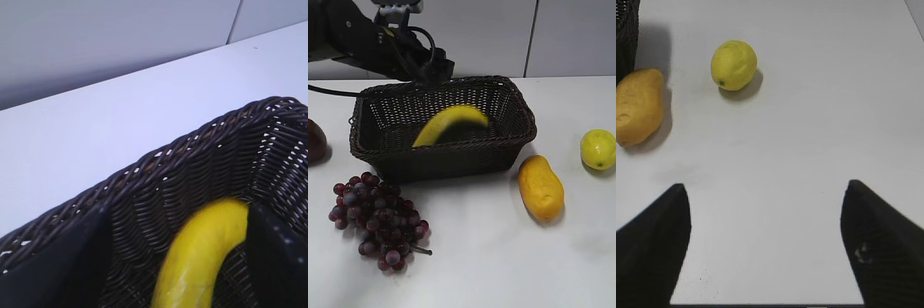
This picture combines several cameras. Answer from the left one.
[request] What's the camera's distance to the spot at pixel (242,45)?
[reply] 404 mm.
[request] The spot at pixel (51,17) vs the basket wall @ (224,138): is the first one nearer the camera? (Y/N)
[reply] N.
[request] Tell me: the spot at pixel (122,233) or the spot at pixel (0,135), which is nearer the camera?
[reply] The spot at pixel (122,233).
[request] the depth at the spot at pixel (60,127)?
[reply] 319 mm.
